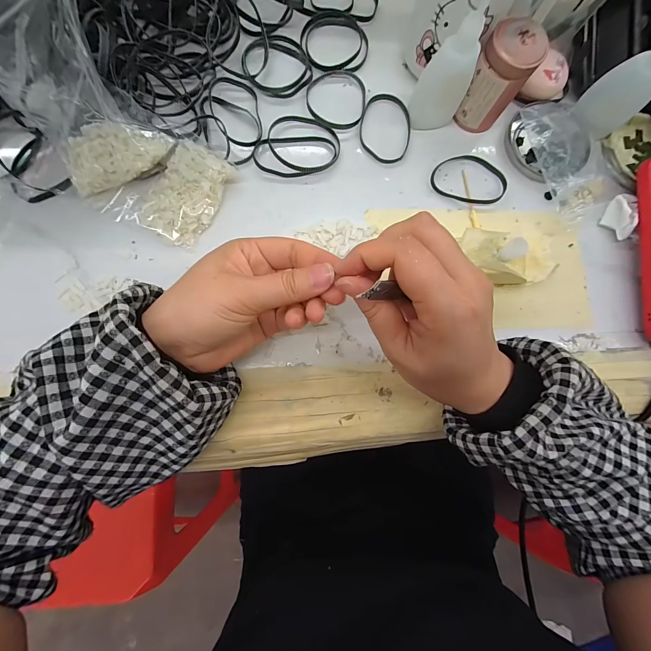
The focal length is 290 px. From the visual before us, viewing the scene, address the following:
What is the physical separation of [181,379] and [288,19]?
1.135 feet

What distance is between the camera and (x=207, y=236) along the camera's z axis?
0.811 feet

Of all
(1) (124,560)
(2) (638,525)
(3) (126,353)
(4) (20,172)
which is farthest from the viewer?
(1) (124,560)

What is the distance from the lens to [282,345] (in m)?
0.24

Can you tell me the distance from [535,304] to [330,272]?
209 mm

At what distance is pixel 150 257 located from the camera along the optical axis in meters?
0.24

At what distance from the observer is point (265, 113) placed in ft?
0.86

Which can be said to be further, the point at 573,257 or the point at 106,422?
the point at 573,257

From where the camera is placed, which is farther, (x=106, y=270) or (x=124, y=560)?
(x=124, y=560)

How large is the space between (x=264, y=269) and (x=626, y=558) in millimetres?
319

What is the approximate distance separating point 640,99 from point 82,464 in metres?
0.50

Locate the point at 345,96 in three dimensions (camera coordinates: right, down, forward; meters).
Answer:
(0.019, -0.216, 0.276)

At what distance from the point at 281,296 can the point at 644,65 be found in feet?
1.16

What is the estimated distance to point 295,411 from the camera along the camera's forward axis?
22.8 cm

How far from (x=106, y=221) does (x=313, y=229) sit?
17.2 centimetres

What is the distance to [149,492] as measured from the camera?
0.48 metres

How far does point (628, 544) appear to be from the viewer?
0.669ft

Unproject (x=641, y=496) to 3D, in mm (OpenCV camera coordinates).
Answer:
(216, 117, 200)

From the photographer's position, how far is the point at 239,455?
0.23 m

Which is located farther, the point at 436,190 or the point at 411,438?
the point at 436,190

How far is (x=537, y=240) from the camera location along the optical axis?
0.24m

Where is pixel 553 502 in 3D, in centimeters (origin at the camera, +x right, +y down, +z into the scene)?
(16.2, 12.6, 20.8)

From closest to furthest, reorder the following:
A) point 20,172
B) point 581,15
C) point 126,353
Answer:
point 126,353 < point 20,172 < point 581,15
